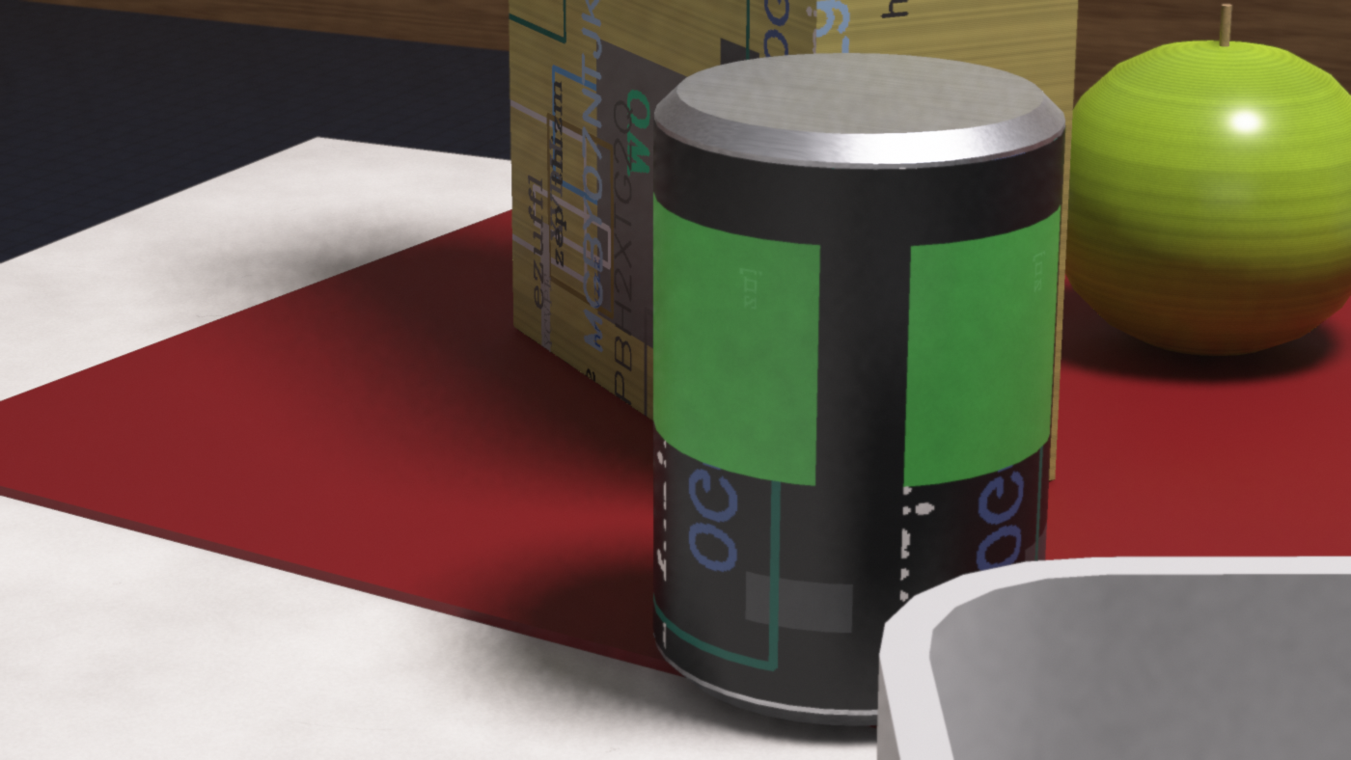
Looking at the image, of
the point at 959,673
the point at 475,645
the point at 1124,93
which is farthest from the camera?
the point at 1124,93

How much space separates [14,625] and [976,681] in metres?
0.214

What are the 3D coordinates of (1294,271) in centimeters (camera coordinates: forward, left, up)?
(69.3, -14.9, 2.6)

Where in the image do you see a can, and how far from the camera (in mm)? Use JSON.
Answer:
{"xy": [844, 360], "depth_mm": 497}

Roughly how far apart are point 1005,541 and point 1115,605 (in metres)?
0.063

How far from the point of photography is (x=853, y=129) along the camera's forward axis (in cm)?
49.1

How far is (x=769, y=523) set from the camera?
51.0 cm

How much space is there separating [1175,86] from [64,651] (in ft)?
0.997

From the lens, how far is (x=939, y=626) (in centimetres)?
43.7

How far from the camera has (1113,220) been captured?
2.293ft

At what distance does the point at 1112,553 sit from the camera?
0.603 metres

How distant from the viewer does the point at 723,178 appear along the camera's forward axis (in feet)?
1.627

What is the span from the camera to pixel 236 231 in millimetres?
847

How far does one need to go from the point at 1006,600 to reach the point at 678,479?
0.090 metres

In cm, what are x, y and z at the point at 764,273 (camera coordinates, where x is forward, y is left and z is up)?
(49.6, -1.5, 1.8)

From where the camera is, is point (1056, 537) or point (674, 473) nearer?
point (674, 473)

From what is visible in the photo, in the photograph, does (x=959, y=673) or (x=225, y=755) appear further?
(x=225, y=755)

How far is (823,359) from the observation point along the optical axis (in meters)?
0.497
